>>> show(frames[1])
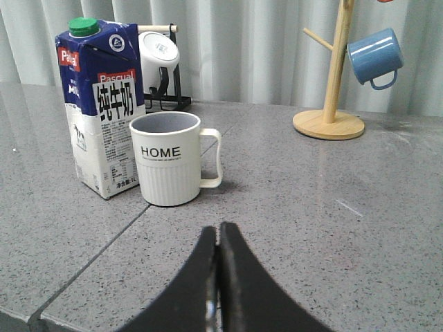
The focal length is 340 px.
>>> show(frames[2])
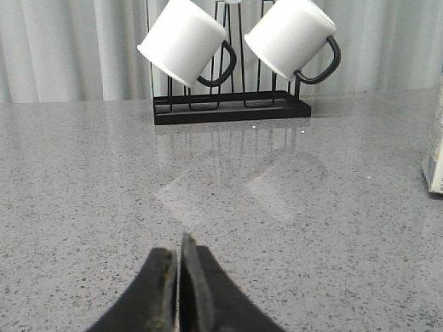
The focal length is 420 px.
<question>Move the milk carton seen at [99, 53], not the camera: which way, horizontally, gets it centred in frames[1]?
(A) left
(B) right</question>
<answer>(B) right</answer>
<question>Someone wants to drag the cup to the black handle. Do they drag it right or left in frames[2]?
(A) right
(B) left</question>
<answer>(A) right</answer>
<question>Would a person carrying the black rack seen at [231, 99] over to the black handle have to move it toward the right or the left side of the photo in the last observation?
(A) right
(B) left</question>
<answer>(A) right</answer>
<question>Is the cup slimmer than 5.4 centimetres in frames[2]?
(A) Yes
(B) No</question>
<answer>(B) No</answer>
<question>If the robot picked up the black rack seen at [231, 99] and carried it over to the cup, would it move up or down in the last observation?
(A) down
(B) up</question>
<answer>(B) up</answer>
